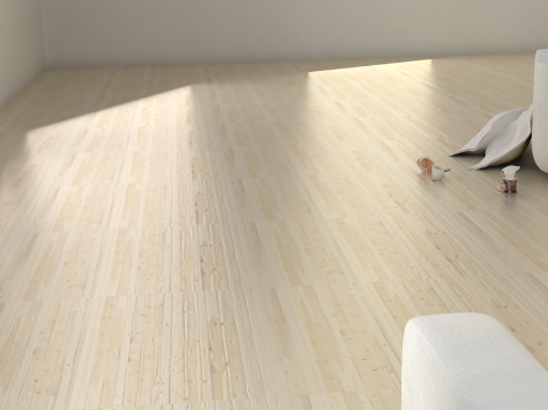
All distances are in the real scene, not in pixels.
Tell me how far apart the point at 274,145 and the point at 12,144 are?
1.62 meters

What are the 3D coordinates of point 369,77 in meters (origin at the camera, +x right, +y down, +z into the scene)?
(0.86, -1.15, 9.34)

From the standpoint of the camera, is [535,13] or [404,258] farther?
[535,13]

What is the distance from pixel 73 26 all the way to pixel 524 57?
15.3 feet

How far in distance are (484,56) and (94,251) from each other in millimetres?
7713

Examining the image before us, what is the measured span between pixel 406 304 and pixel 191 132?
3.56 meters

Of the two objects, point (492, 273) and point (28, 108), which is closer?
point (492, 273)

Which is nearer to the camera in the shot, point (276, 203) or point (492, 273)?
point (492, 273)

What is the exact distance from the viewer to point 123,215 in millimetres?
4550

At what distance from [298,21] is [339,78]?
1.82 metres

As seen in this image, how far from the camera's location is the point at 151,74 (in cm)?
994

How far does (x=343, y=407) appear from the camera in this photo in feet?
8.38

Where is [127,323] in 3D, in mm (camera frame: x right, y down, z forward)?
(-454, 368, 3199)

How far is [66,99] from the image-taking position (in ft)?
27.4

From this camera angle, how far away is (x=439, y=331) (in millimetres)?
1470

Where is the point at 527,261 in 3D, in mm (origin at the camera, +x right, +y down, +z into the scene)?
(919, 207, 3708)

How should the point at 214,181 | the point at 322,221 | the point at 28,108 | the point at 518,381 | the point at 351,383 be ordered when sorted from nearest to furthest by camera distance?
1. the point at 518,381
2. the point at 351,383
3. the point at 322,221
4. the point at 214,181
5. the point at 28,108

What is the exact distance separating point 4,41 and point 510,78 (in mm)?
4263

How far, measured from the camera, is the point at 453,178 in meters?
5.12

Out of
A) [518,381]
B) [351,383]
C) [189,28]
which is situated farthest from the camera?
[189,28]

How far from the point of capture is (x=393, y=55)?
1109 centimetres

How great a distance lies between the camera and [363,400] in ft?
8.51

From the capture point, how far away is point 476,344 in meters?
1.41
